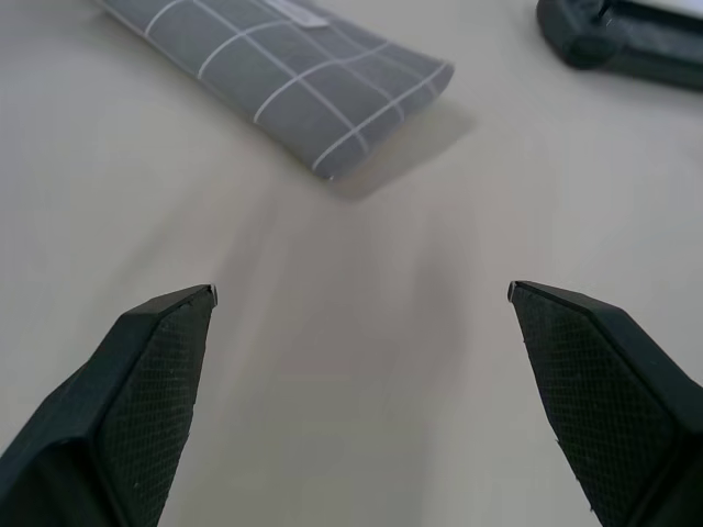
Input: am i right that the spot at pixel x=573, y=401 is further from camera than the spot at pixel x=298, y=154
Output: no
Input: More than 30 millimeters between the camera and the spot at pixel x=131, y=491?
Output: yes
Input: Between the spot at pixel x=279, y=133 and the spot at pixel x=349, y=44, what's closest to the camera?
Output: the spot at pixel x=279, y=133
Input: Camera-to-spot at pixel x=395, y=82 range in mm?
Output: around 228 millimeters
Input: i need the depth for the spot at pixel x=305, y=201
Use mm.
Output: around 205 millimeters
Input: Could you work out the distance between the spot at pixel x=279, y=133 and the spot at pixel x=395, y=82 in mm?
Output: around 70 millimeters
